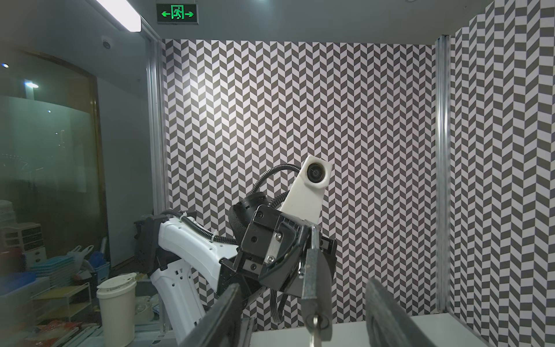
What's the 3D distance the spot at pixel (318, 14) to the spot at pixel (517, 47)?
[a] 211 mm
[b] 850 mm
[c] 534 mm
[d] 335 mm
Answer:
[c]
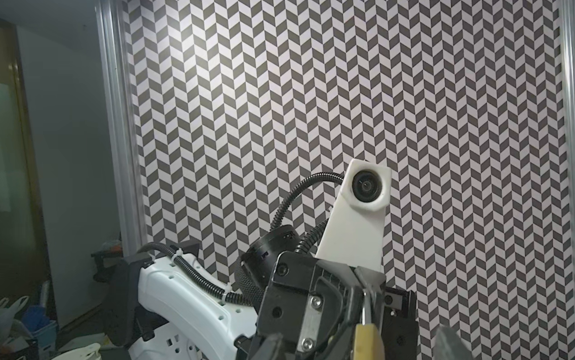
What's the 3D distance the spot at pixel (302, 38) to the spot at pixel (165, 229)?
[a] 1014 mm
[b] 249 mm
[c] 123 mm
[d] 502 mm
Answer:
[d]
